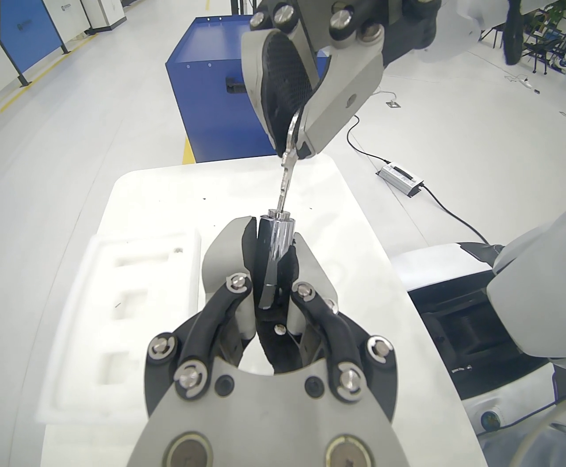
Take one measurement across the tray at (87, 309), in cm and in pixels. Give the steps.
Actual size: about 28.9 cm
Edges: (86, 424), (157, 236)
Apparent size = sqrt((157 - 86)^2 + (424 - 236)^2) = 201 px
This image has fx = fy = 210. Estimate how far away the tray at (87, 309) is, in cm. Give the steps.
Distance from the camera = focal length * actual size / apparent size = 210 * 28.9 / 201 = 30.2 cm
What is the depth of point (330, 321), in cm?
7.6
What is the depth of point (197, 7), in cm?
434.7
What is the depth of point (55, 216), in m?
1.249
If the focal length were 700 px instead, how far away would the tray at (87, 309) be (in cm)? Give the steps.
Distance from the camera = focal length * actual size / apparent size = 700 * 28.9 / 201 = 100.6 cm
